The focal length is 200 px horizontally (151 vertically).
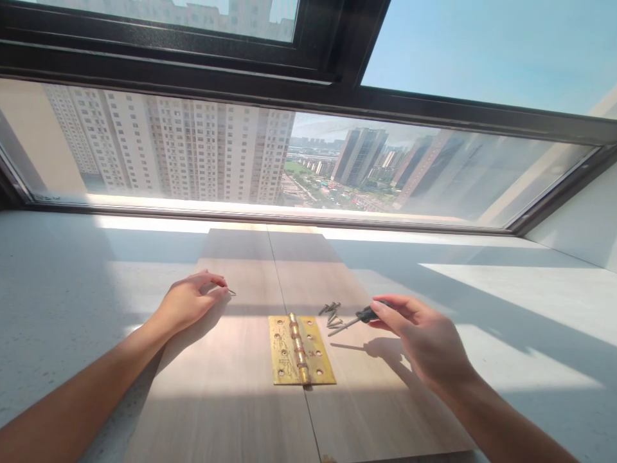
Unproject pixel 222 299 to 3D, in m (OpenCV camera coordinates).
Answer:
(-0.138, 0.146, 0.304)

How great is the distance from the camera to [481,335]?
416 mm

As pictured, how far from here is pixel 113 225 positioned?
45.7 cm

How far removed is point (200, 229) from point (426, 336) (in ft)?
1.730

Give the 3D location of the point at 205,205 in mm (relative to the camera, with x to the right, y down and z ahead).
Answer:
(-406, -135, 723)

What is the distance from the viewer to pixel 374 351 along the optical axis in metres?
0.311

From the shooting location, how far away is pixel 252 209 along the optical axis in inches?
31.30

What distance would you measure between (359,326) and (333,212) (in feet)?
2.261

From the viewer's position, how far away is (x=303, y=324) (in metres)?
0.312

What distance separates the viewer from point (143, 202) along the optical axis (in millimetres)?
623

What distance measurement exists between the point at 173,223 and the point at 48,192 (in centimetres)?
44.9

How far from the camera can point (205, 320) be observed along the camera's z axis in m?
0.274

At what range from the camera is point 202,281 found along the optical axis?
28.3 centimetres

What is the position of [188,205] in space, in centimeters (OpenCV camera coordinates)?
(-45.2, -12.9, 68.2)

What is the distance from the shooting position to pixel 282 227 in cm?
61.6

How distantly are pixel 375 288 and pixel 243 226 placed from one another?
0.388 meters
